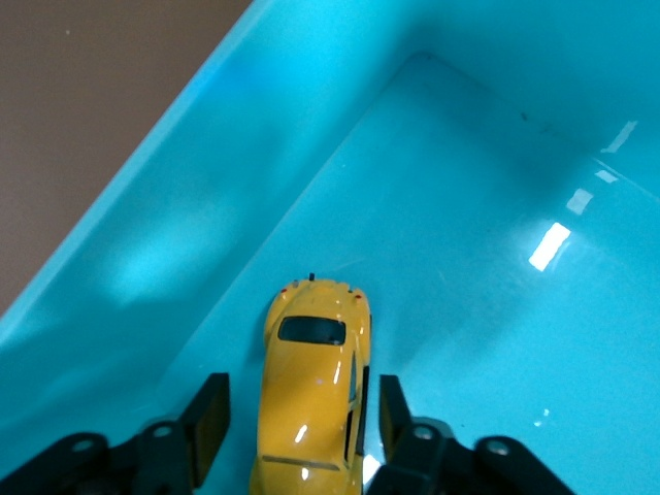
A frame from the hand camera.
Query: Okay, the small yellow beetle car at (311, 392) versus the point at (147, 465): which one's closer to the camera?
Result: point at (147, 465)
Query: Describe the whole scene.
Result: A yellow toy car with dark windows sits in a bright blue plastic bin, seen from above. Two black gripper fingers reach in from the bottom of the picture, one on each side of the car. A plain brown surface is visible outside the bin at the upper left, and light reflects off the bin's glossy surface.
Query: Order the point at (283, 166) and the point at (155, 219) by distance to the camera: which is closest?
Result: point at (155, 219)
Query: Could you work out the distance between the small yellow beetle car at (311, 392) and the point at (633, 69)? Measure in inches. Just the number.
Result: 6.3
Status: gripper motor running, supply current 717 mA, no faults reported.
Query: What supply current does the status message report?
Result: The reported supply current is 717 mA.
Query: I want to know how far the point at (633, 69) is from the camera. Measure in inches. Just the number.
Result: 5.3
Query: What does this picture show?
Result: It shows a yellow toy car in a blue plastic bin, between the two black fingers of a gripper.
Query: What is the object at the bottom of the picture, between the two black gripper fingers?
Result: A yellow toy car
